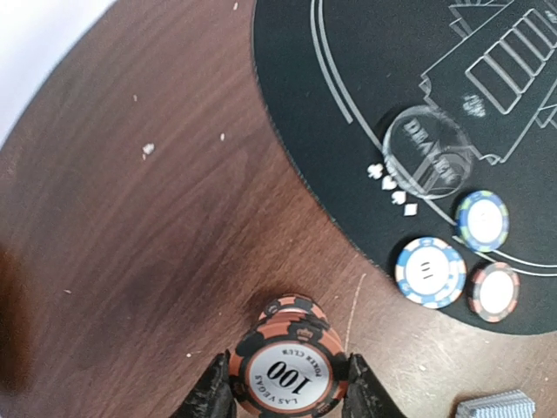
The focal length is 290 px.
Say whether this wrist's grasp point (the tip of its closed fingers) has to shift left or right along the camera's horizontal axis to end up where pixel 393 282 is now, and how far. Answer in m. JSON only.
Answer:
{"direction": "right", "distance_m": 0.064}

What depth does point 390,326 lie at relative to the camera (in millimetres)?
165

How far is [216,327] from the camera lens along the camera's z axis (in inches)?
6.72

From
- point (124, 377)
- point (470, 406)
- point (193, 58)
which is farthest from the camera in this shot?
point (193, 58)

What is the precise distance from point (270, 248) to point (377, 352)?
9.3 centimetres

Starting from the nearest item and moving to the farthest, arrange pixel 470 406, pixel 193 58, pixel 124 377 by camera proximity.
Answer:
pixel 470 406 < pixel 124 377 < pixel 193 58

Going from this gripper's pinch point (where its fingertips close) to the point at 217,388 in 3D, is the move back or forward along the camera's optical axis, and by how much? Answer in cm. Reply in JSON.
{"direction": "back", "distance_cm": 2.4}

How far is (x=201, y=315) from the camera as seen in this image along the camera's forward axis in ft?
0.565

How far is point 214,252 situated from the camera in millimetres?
176

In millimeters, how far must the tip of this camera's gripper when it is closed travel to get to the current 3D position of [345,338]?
83

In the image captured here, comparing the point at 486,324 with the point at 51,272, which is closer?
the point at 486,324

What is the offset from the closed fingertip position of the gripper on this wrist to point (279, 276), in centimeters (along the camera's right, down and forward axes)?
(-0.5, -1.8, 7.9)

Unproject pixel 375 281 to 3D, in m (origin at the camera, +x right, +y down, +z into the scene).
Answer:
(0.054, 0.039, 0.169)

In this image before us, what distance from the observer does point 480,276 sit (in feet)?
0.512

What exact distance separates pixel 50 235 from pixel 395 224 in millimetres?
258

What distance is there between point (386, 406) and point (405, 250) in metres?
0.113

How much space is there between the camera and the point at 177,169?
18.3cm

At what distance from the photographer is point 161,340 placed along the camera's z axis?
0.563 feet

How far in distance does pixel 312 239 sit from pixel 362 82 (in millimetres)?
111

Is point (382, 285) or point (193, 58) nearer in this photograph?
point (382, 285)

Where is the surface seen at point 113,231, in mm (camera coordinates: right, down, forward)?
(-121, 9, 182)

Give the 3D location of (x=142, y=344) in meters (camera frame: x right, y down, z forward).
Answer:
(-0.099, 0.087, 0.172)

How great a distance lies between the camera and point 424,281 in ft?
0.518

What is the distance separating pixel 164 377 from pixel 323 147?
0.610 ft

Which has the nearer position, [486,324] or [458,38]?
[486,324]

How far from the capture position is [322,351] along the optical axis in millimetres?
84

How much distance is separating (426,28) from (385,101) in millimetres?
89
